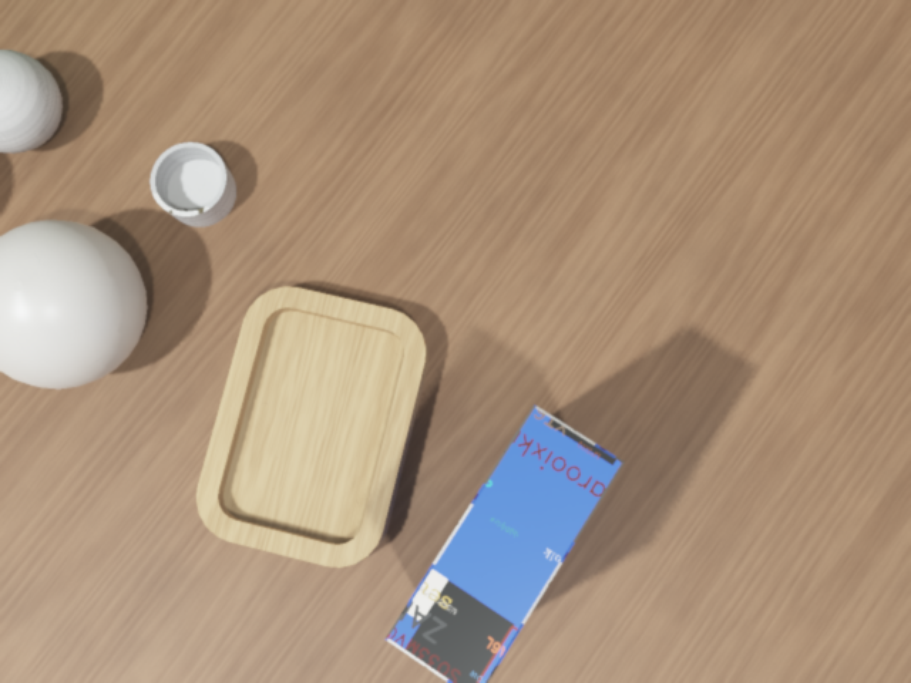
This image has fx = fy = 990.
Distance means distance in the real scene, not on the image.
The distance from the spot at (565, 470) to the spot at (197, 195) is 22.6 centimeters.
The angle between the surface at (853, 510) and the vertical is 90 degrees.
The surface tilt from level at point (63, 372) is 68 degrees.
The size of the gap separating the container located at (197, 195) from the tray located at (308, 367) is 4.3 centimeters.
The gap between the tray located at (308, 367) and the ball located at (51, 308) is 3.8 centimeters.
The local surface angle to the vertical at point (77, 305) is 53 degrees.
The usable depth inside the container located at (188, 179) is 1.5 centimeters.
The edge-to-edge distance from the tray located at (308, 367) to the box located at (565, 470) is 2.4 centimeters.
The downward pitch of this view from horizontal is 81 degrees.
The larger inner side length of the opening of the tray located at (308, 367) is 8.8 centimeters.
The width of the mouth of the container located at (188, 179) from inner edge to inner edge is 2.8 centimeters.
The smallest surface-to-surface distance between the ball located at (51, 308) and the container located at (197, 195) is 2.4 centimeters.
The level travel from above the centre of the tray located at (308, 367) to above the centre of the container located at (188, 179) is 11.6 centimeters.
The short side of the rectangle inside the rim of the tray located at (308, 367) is 5.9 centimeters.
